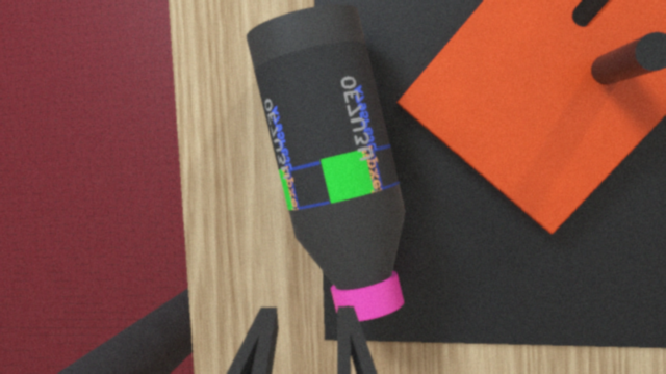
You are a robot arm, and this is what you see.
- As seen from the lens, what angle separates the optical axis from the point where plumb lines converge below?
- 9 deg
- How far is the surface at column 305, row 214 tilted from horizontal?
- 35 deg
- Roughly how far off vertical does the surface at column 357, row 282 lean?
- 66 deg
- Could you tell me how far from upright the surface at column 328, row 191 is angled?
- 86 deg
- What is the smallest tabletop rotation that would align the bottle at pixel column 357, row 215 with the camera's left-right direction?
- 76 deg
